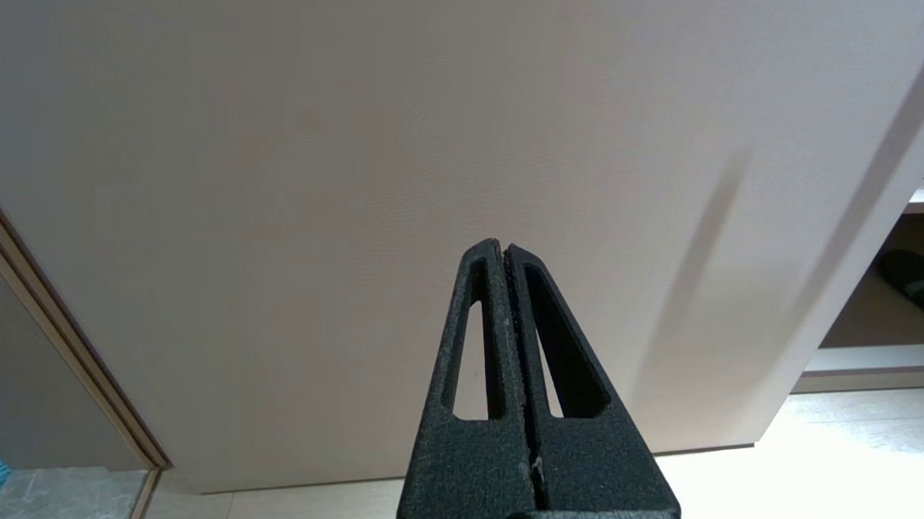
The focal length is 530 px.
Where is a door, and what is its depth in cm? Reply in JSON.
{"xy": [387, 140], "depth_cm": 49.1}
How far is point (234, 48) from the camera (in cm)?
42.9
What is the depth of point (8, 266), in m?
0.56
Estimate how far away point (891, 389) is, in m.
0.99
